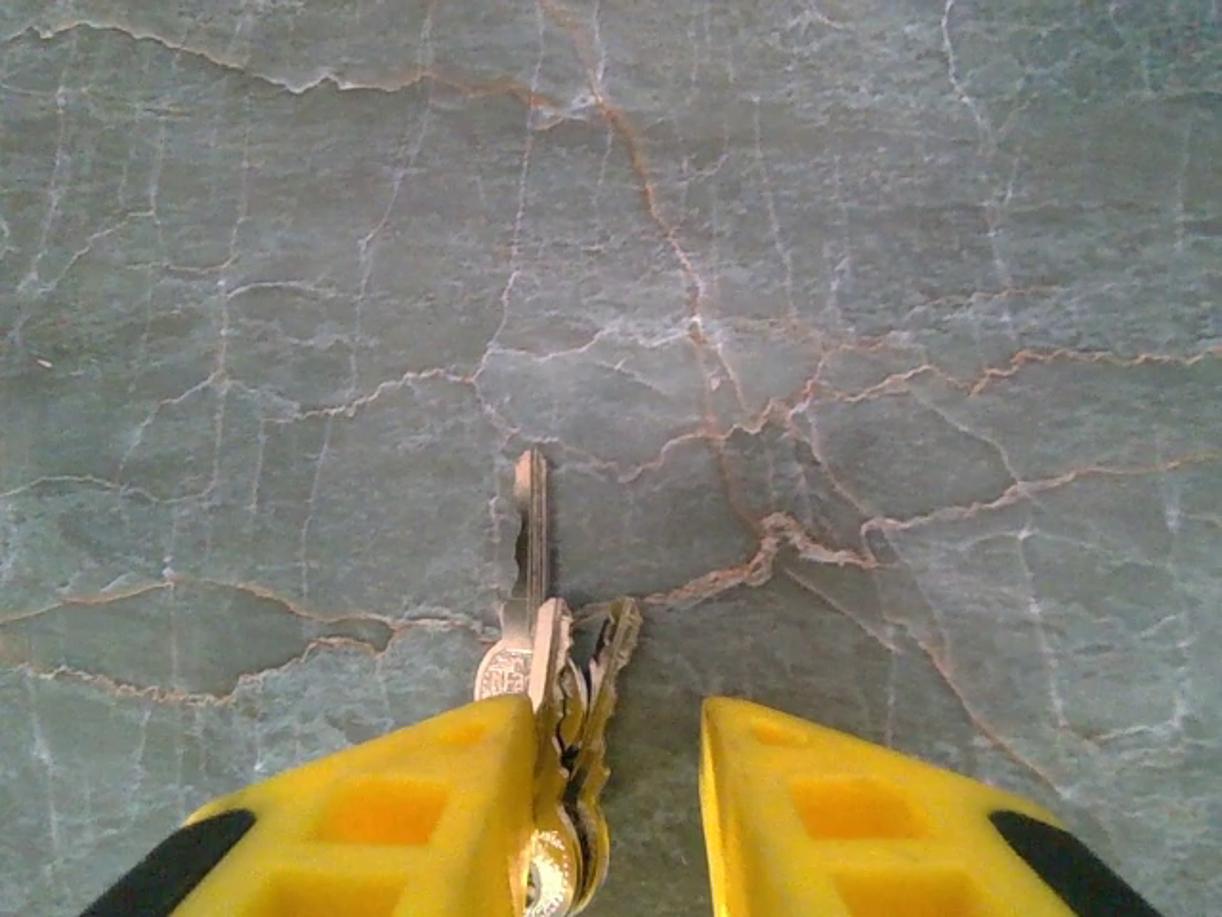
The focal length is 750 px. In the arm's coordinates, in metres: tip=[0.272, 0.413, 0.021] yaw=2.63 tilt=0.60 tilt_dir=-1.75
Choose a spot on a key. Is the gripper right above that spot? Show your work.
Key: pixel (529, 554)
Where the gripper would land: (625, 728)
Offset right in the picture ≈ -0.013 m
Offset up in the picture ≈ 0.021 m
Picture right, in the arm's axes = (cos(yaw), sin(yaw)) = (cos(2.63), sin(2.63)) = (-0.872, 0.490)
Picture up, in the arm's axes = (-sin(yaw), cos(yaw)) = (-0.490, -0.872)
Move = offset right × picture right + offset up × picture up = -0.013 × (-0.872, 0.490) + 0.021 × (-0.490, -0.872) = (0.001, -0.025) m
Goal = tip + move = (0.272, 0.413) + (0.001, -0.025) = (0.273, 0.388) m
Distance to move = √(0.001² + (-0.025)²) = 0.025 m
Lined up (within 0.02 m)? 0.025 ≥ 0.02, so no
